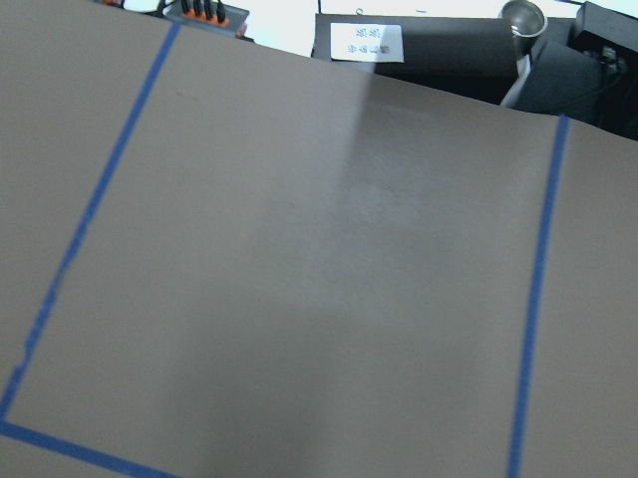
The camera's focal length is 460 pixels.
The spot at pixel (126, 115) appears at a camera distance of 44.6 centimeters.
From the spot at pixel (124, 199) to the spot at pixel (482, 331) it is 33.9 centimeters.
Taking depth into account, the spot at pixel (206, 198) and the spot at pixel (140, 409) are 18.6 centimeters apart.
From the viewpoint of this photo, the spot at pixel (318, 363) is 38.2 centimeters away.
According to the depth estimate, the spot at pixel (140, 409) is 36.9 centimeters from the camera.
